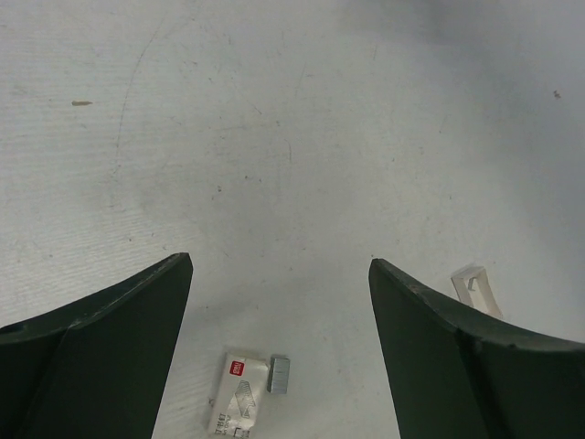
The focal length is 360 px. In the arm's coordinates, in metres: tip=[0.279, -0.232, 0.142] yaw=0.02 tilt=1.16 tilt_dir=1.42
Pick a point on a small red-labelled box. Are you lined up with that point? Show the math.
Small red-labelled box: at (236, 369)
Going straight down, the gripper lands at: (223, 285)
Error right in the image ~ 0.010 m
Error up in the image ~ -0.057 m
Image right, in the arm's axes = (cos(yaw), sin(yaw)) = (cos(0.02), sin(0.02)) = (1.000, 0.020)
Image up, in the arm's axes = (-sin(yaw), cos(yaw)) = (-0.020, 1.000)
Move = error right * image right + error up * image up = 0.010 * (1.000, 0.020) + (-0.057) * (-0.020, 1.000) = (0.011, -0.057) m
Goal = tip + move = (0.279, -0.232) + (0.011, -0.057) = (0.290, -0.289) m
Length of the move = sqrt(0.011**2 + (-0.057)**2) = 0.058 m
Lined up (within 0.02 m)? 0.058 >= 0.02, so no
